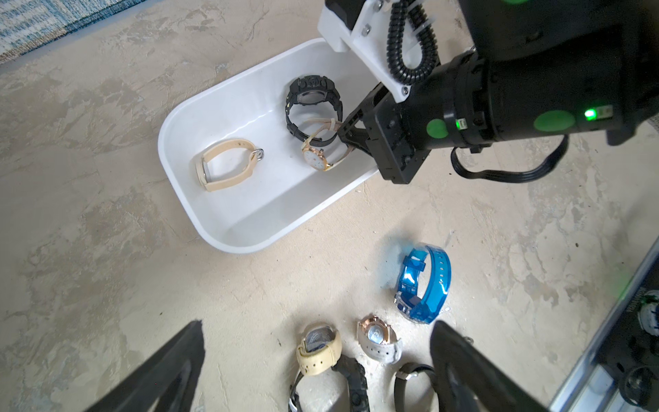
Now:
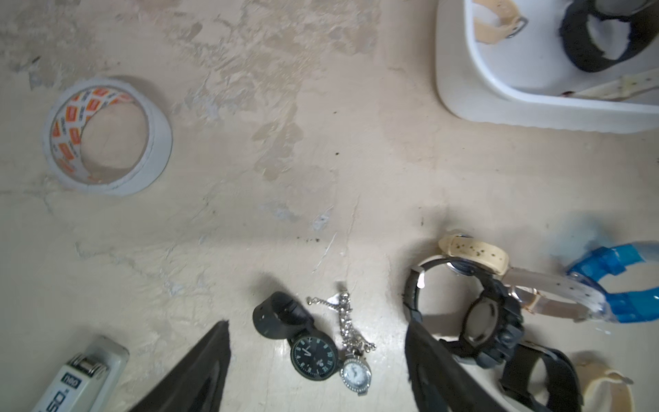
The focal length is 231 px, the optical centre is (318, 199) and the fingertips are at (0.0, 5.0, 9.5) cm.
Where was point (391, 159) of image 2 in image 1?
[228, 313]
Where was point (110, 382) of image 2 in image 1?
out of view
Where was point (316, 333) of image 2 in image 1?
out of view
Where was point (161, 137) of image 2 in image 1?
out of view
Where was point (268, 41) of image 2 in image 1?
[68, 300]
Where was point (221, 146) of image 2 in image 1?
out of view
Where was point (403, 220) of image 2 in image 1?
[264, 354]
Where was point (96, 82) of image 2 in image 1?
out of view
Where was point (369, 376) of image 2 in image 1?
out of view
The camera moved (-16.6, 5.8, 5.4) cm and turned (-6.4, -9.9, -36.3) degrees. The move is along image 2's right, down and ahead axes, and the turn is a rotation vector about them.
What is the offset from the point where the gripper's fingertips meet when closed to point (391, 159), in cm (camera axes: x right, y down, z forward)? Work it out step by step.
Match in image 1: (228, 313)
Lens distortion: small
With the camera's turn undone = (228, 313) rotated by (6.4, 9.9, 36.3) degrees = (235, 222)
Disparity in x = 235 - 391 = -156 px
Pixels from centre = 235 - 318 = -83 px
Depth = (focal length × move right - pixels from centre × move ahead) / disparity = (231 × (-16.6) - (-83) × 5.4) / (-156) = (-3834.6 - (-448.2)) / (-156) = -3386.4 / (-156) = 21.7 cm
Right of the camera ≈ 6.9 cm
Down from the camera ≈ -3.5 cm
Offset = (right, down, depth) - fingertips = (6.9, -3.5, 21.7) - (0.0, 5.0, 9.5) = (6.9, -8.5, 12.2) cm
Is that point where the fingertips would close? no
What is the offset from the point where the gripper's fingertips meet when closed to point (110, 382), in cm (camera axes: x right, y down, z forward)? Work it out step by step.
Match in image 1: out of view, so can't triangulate
Depth ≈ 18.9 cm
Right of the camera ≈ -17.1 cm
Down from the camera ≈ 14.1 cm
Offset = (right, down, depth) - fingertips = (-17.1, 14.1, 18.9) - (0.0, 5.0, 9.5) = (-17.1, 9.1, 9.4) cm
Is that point where the fingertips would close? no
